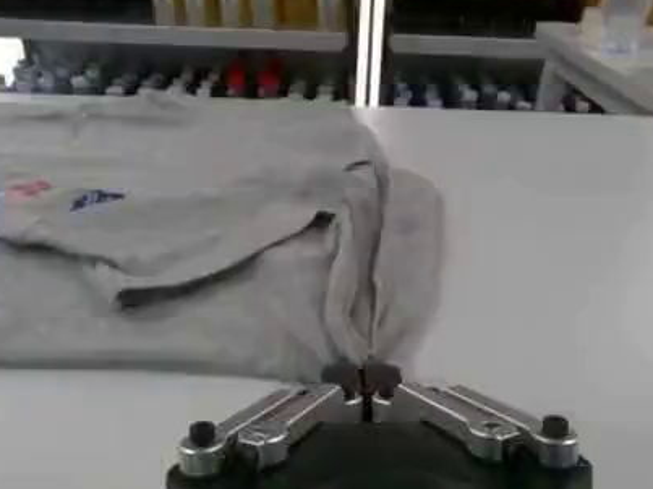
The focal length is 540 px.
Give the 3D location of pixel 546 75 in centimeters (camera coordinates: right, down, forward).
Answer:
(45.0, -34.5, 108.6)

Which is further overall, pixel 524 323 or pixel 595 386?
pixel 524 323

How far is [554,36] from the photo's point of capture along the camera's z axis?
100.7cm

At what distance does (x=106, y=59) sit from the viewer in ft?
4.28

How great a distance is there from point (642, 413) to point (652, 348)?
1.71 inches

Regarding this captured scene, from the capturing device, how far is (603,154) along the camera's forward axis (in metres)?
0.42

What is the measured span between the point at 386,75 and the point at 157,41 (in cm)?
51.7

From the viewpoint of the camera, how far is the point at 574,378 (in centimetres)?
21.6

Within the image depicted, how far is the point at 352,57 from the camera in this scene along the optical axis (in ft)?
3.92

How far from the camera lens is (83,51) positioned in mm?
1292

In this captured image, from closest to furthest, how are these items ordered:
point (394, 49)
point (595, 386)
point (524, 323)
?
point (595, 386)
point (524, 323)
point (394, 49)

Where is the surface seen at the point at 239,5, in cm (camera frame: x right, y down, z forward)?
(-19.1, -52.2, 119.6)

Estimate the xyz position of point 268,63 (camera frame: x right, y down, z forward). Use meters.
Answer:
(-0.135, -0.421, 1.273)

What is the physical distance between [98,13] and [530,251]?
122.4cm

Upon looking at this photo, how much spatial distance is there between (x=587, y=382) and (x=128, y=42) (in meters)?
1.27

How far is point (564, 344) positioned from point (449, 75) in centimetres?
116.6

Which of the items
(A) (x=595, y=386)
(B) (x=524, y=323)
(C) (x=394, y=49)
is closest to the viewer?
(A) (x=595, y=386)

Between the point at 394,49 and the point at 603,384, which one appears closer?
the point at 603,384

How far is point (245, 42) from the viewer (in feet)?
3.97

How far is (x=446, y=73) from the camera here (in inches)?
51.13

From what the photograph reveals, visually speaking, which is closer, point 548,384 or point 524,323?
point 548,384

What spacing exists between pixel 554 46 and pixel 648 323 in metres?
0.91

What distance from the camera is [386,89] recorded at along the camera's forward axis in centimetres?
123.5
